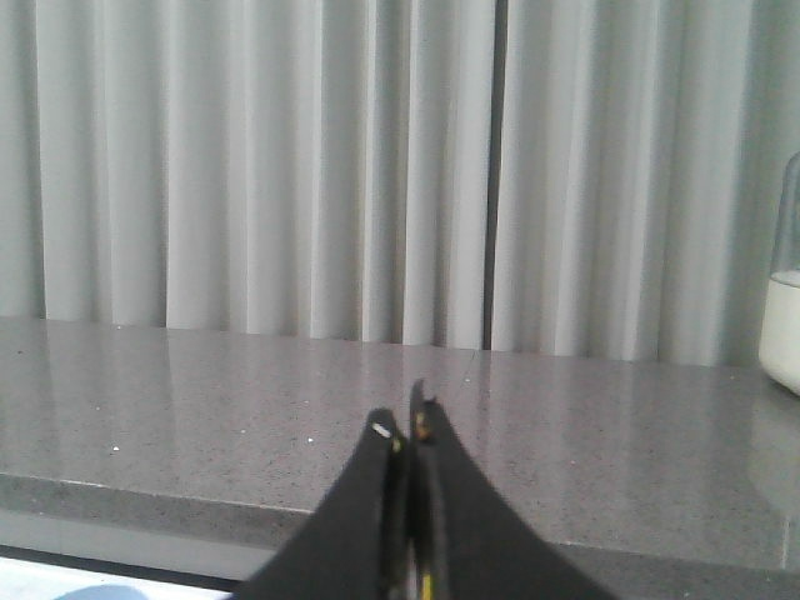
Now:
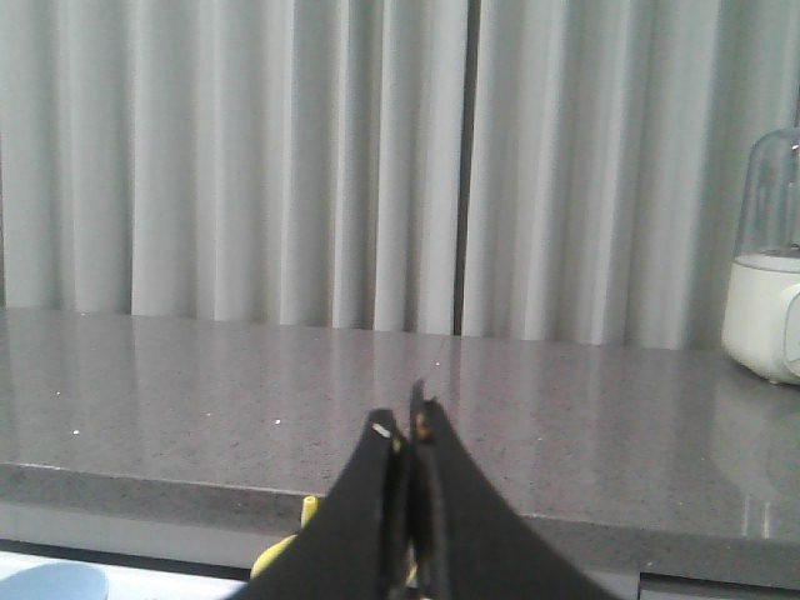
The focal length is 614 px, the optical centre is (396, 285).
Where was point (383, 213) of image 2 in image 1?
[412, 227]
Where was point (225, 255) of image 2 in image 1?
[257, 269]
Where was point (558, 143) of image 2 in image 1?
[589, 157]
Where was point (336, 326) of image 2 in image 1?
[366, 340]
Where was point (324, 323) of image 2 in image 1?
[354, 337]
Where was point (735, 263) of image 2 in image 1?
[772, 279]
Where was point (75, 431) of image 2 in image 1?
[115, 448]
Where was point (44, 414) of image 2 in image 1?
[85, 430]
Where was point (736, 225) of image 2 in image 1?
[773, 240]
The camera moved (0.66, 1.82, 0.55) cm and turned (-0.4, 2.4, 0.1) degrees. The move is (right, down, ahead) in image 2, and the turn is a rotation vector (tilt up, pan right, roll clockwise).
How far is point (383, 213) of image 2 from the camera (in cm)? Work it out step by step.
In image 1: (412, 227)
Lens distortion: small
With the camera's turn undone = (412, 227) rotated by (0.4, -2.4, -0.1) degrees = (386, 223)
Disparity in y = 223 − 213 = 10 px
Pixels from centre = 223 − 285 = -62 px
Depth = (focal length × move down − pixels from centre × move ahead) ÷ disparity = (614 × 1.82 − (-62) × 0.55) ÷ 10 = (1117.48 − (-34.1)) ÷ 10 = 1151.58 ÷ 10 = 115.2 cm
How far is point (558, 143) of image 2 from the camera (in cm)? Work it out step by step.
In image 1: (589, 157)
Lens distortion: small
With the camera's turn undone = (589, 157) rotated by (0.4, -2.4, -0.1) degrees = (561, 154)
Disparity in y = 154 − 143 = 11 px
Pixels from centre = 154 − 285 = -131 px
Depth = (focal length × move down − pixels from centre × move ahead) ÷ disparity = (614 × 1.82 − (-131) × 0.55) ÷ 11 = (1117.48 − (-72.05)) ÷ 11 = 1189.53 ÷ 11 = 108.1 cm
